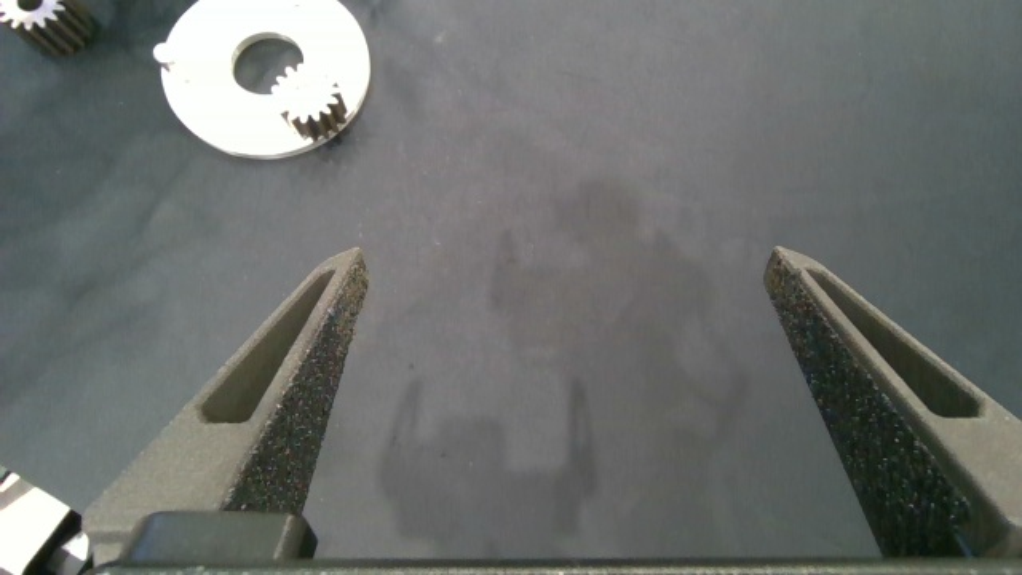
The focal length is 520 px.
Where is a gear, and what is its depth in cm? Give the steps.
Location: (313, 112)
Edge pixels: (289, 123), (332, 80)
Apparent span = sqrt((332 - 289)^2 + (123 - 80)^2) = 61 px
Actual span: about 4.0 cm
Distance = focal length * actual span / apparent span = 520 * 4.0 / 61 = 34.1 cm
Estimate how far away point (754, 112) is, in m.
0.393
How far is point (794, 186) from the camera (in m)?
0.382
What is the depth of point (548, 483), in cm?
32.0
